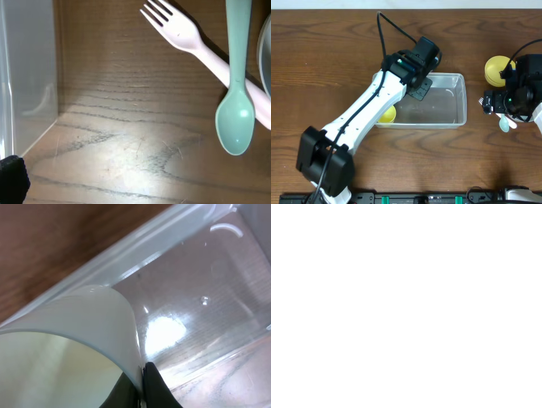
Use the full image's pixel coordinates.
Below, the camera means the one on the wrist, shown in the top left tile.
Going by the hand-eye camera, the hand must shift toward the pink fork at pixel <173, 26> up.
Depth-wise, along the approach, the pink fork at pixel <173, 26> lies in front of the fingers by 6.0 in.
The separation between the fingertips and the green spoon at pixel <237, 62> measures 6.2 in.
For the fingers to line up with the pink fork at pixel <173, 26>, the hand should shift 0.8 in to the right.
